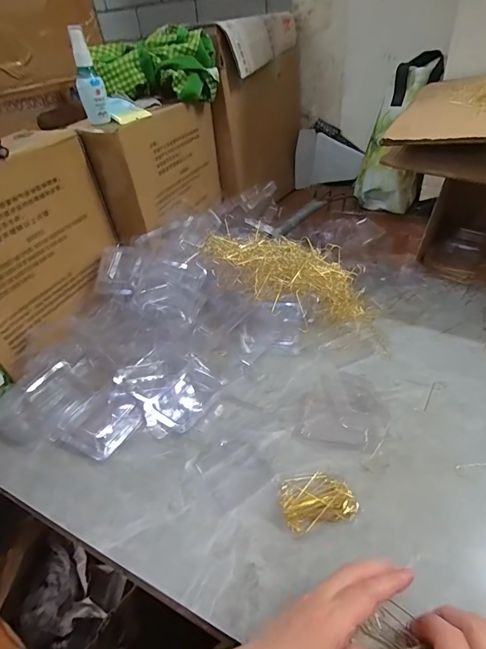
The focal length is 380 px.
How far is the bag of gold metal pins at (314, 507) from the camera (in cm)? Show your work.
Opposite edges: (282, 513), (351, 491)
Actual span ≈ 7.2 cm
Apparent span = √((351 - 282)² + (513 - 491)²) = 72 px
Depth = focal length × actual span / apparent span = 380 × 7.2 / 72 = 38.0 cm
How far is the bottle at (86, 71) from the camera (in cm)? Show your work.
Opposite edges: (73, 25), (101, 125)
Actual span ≈ 15.2 cm
Apparent span = √((101 - 73)² + (125 - 25)²) = 104 px
Depth = focal length × actual span / apparent span = 380 × 15.2 / 104 = 55.5 cm
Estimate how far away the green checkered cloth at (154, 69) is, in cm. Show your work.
Opposite edges: (93, 64), (216, 64)
Actual span ≈ 21.4 cm
Apparent span = 216 - 93 = 123 px
Depth = focal length × actual span / apparent span = 380 × 21.4 / 123 = 66.1 cm
